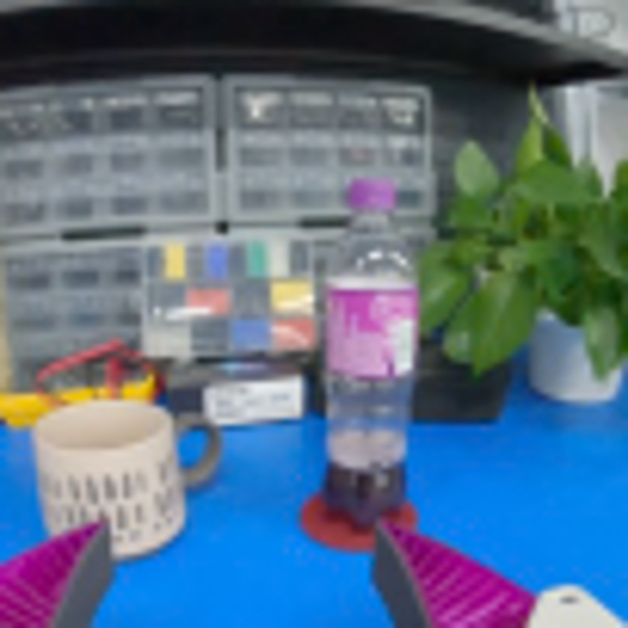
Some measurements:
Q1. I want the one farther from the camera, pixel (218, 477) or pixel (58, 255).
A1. Pixel (58, 255).

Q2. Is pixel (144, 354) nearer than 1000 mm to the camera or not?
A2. Yes.

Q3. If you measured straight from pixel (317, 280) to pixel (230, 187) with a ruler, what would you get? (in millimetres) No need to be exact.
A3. 150 mm.

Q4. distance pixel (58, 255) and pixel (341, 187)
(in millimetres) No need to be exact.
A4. 355 mm.

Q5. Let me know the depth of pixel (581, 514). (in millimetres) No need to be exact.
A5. 365 mm.

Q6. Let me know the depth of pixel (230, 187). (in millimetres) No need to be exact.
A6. 614 mm.

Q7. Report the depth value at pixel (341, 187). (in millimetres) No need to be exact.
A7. 661 mm.

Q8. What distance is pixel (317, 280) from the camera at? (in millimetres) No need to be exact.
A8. 650 mm.

